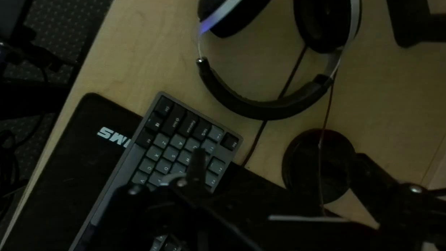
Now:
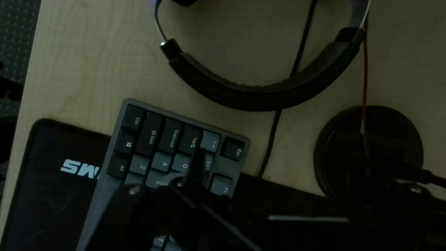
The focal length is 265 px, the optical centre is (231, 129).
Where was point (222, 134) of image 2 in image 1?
[224, 129]
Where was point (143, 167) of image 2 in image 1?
[164, 143]
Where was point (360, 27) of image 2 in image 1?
[330, 77]
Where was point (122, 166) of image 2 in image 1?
[149, 139]
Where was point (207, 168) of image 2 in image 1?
[210, 152]
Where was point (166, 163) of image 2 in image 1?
[182, 143]
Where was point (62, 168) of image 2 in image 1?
[98, 132]
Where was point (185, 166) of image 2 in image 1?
[194, 147]
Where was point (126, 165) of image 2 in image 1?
[152, 139]
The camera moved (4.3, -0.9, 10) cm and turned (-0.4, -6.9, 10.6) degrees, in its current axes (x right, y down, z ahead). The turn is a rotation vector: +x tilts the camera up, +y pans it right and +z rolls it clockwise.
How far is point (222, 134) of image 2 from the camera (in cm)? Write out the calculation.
In image 1: (224, 129)
Lens distortion: small
Corrected for the turn = (224, 129) rotated by (0.4, 6.9, -10.6) degrees = (256, 125)
Disparity in x = 256 − 222 = 34 px
Pixels from centre = 256 − 231 = 25 px
Depth = (focal length × move right − pixels from centre × move ahead) ÷ disparity = (265 × 4.3 − 25 × 10) ÷ 34 = (1139.5 − 250) ÷ 34 = 889.5 ÷ 34 = 26.2 cm
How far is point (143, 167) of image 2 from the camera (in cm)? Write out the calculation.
In image 1: (164, 143)
Lens distortion: small
Corrected for the turn = (164, 143) rotated by (0.4, 6.9, -10.6) degrees = (200, 150)
Disparity in x = 200 − 143 = 57 px
Pixels from centre = 200 − 231 = -31 px
Depth = (focal length × move right − pixels from centre × move ahead) ÷ disparity = (265 × 4.3 − (-31) × 10) ÷ 57 = (1139.5 − (-310)) ÷ 57 = 1449.5 ÷ 57 = 25.4 cm
